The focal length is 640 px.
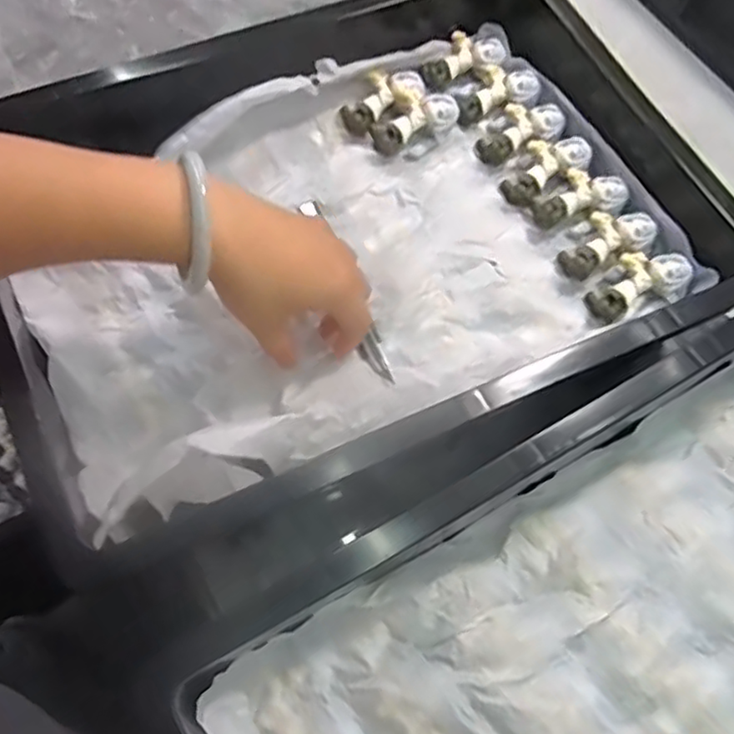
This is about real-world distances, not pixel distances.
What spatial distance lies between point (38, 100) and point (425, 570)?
37.2cm

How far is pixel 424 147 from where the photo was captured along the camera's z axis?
0.501 meters

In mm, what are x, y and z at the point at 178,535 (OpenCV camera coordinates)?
(-93, 82, 300)

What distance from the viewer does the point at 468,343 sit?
435mm

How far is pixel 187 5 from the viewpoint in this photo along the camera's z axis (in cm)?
58.6

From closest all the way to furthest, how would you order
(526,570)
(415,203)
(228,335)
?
(526,570), (228,335), (415,203)

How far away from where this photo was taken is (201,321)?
1.359 feet

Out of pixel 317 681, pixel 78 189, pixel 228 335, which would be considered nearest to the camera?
pixel 78 189

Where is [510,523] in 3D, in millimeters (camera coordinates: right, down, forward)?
(82, 92, 378)

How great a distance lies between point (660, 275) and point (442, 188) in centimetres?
15.7

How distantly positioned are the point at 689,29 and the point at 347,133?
1.093ft

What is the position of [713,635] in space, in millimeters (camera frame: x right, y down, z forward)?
(192, 152, 370)

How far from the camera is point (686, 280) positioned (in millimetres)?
443

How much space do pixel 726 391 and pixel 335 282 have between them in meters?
0.269

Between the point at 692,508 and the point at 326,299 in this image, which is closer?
the point at 326,299

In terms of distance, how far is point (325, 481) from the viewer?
319 mm

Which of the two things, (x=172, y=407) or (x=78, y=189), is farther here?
(x=172, y=407)

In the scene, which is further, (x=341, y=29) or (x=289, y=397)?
(x=341, y=29)

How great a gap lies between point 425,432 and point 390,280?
134 mm

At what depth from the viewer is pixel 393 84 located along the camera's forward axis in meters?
0.501

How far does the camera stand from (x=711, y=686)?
35.5 cm

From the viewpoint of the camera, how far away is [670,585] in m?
0.378

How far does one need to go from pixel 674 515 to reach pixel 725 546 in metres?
0.031
